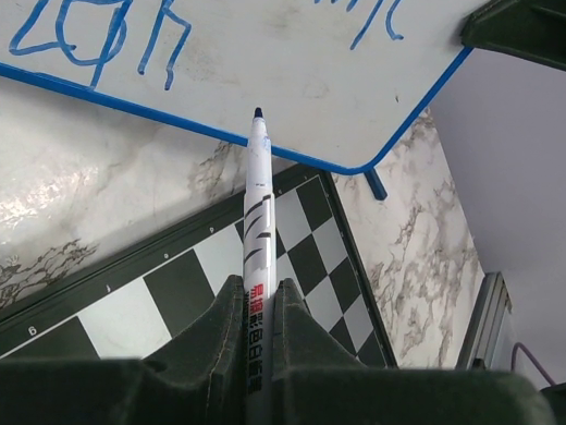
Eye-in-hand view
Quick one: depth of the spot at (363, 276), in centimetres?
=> 36.6cm
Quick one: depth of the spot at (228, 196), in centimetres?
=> 29.1cm
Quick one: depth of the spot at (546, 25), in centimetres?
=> 22.7cm
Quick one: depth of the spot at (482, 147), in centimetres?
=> 66.2cm
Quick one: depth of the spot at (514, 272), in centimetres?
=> 74.2cm
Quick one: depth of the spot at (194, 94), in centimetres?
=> 20.7cm
